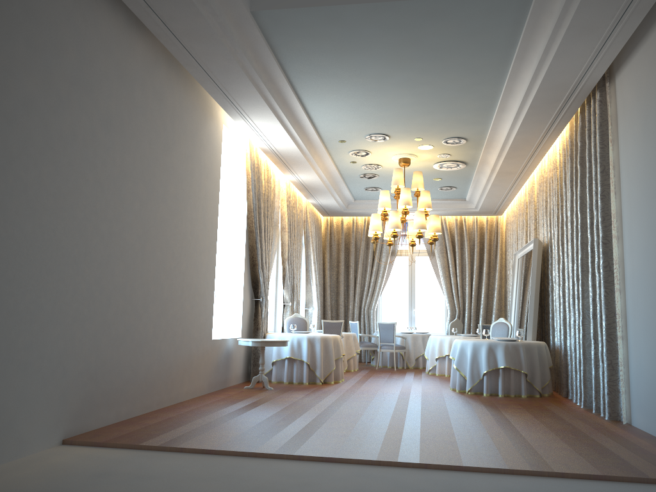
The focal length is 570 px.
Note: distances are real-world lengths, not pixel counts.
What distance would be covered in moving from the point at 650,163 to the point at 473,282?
31.7 ft

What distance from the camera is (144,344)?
633 cm

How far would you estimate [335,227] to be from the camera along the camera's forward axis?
16.4 metres

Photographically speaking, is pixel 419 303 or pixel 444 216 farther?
pixel 419 303

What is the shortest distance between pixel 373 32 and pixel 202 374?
5054 mm

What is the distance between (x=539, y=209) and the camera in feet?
35.6

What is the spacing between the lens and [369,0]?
5.83m

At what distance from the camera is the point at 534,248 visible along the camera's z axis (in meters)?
9.99

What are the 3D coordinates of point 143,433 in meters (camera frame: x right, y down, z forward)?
(-1.70, 1.73, 5.25)

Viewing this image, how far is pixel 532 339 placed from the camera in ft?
32.2

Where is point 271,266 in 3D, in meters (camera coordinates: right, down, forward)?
(-1.09, 0.41, 11.09)

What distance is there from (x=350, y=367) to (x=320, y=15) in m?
8.30

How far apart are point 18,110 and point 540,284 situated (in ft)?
30.1

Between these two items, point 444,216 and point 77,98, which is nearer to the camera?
point 77,98

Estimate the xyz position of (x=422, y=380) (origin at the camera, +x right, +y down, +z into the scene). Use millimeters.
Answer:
(1802, 2572, 10835)

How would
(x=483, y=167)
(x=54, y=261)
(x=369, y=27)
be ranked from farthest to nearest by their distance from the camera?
1. (x=483, y=167)
2. (x=369, y=27)
3. (x=54, y=261)

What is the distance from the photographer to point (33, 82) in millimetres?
4521

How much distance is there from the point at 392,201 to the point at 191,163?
822 cm

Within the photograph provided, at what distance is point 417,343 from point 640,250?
26.9 ft

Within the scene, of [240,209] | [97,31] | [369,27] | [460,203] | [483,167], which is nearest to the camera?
[97,31]

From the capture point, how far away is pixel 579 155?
8.04 meters

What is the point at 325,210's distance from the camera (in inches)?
605

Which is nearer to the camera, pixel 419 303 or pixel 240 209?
pixel 240 209
